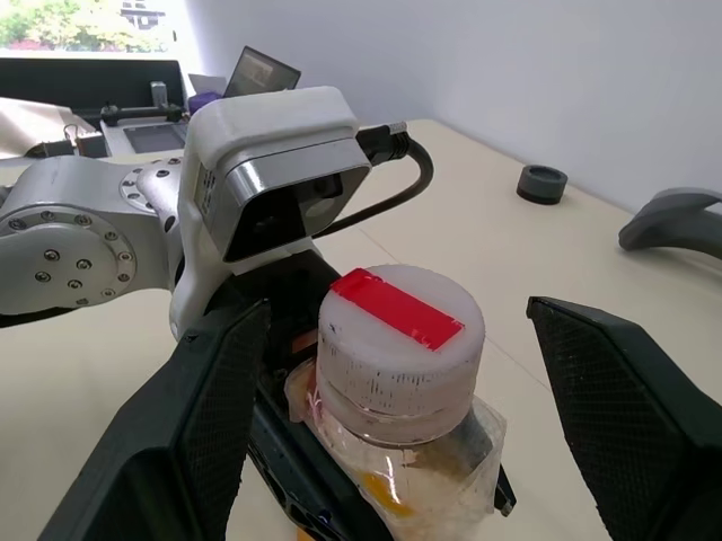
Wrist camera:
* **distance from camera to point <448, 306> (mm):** 112
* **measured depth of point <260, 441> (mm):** 131
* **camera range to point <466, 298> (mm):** 114
